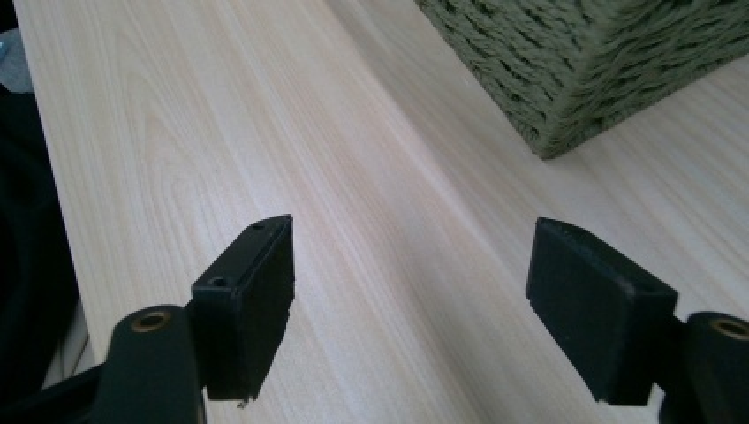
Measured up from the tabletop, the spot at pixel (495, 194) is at 0 mm.
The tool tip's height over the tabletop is 65 mm.
